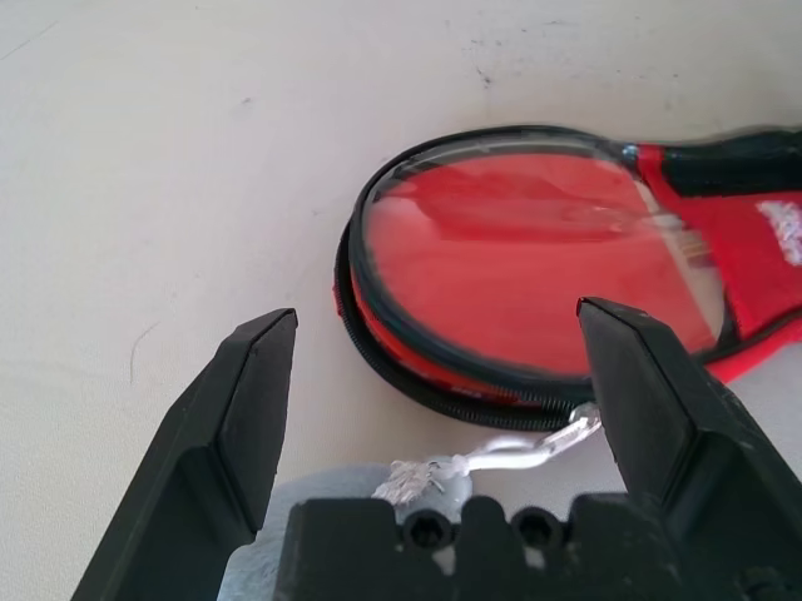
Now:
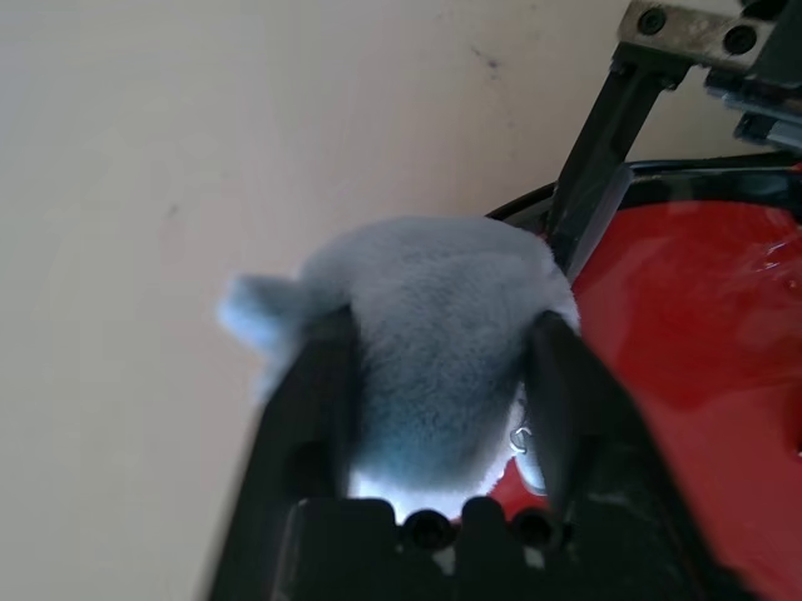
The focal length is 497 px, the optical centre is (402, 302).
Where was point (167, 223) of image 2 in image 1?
[242, 108]
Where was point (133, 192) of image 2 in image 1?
[223, 86]
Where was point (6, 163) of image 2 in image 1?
[132, 47]
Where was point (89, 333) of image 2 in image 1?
[165, 152]
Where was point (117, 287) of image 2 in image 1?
[194, 132]
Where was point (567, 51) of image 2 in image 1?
[534, 91]
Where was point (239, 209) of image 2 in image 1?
[297, 114]
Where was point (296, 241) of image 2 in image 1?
[330, 138]
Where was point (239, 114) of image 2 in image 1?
[313, 66]
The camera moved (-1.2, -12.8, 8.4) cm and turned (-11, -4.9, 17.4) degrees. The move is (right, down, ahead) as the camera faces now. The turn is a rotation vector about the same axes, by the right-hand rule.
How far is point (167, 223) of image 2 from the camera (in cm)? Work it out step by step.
Same point in image 1: (242, 108)
Lens distortion: small
Corrected for the turn = (242, 108) rotated by (11, 4.9, -17.4) degrees = (207, 54)
Parallax in y = 54 - 223 = -169 px
Pixels from centre = 54 - 302 = -248 px
Depth = (focal length · move down - pixels from centre · move ahead) / parallax = (497 · (-12.8) - (-248) · 8.4) / (-169) = (-6361.6 - (-2083.2)) / (-169) = -4278.4 / (-169) = 25.3 cm
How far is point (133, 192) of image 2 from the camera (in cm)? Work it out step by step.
Same point in image 1: (223, 86)
Lens distortion: small
Corrected for the turn = (223, 86) rotated by (11, 4.9, -17.4) degrees = (180, 37)
Parallax in y = 37 - 192 = -155 px
Pixels from centre = 37 - 302 = -265 px
Depth = (focal length · move down - pixels from centre · move ahead) / parallax = (497 · (-12.8) - (-265) · 8.4) / (-155) = (-6361.6 - (-2226)) / (-155) = -4135.6 / (-155) = 26.7 cm
